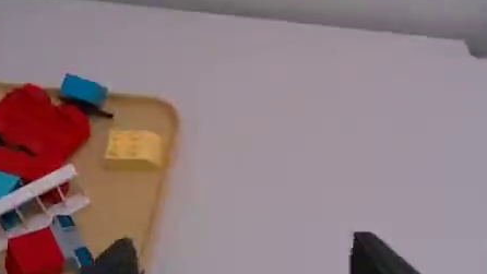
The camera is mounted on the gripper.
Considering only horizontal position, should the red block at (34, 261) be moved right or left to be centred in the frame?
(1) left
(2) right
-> (2) right
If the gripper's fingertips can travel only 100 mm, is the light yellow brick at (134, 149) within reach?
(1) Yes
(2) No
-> (2) No
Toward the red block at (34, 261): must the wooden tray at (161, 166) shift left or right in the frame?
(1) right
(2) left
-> (2) left
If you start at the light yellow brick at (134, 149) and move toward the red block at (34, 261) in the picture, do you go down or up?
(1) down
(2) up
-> (1) down
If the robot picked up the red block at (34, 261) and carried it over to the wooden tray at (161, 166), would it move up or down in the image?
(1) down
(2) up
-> (2) up
